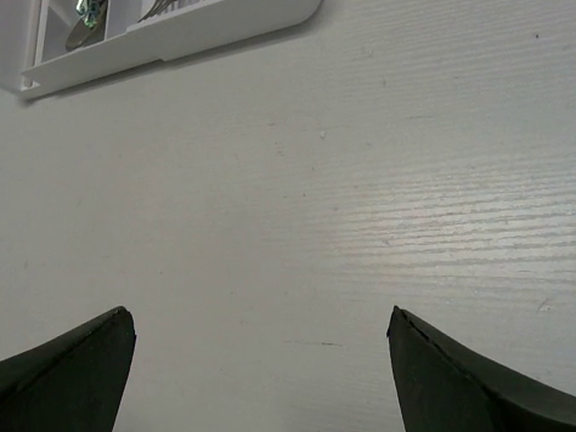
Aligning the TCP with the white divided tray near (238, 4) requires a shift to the left.
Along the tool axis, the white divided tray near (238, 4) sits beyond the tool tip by 23.0 cm.
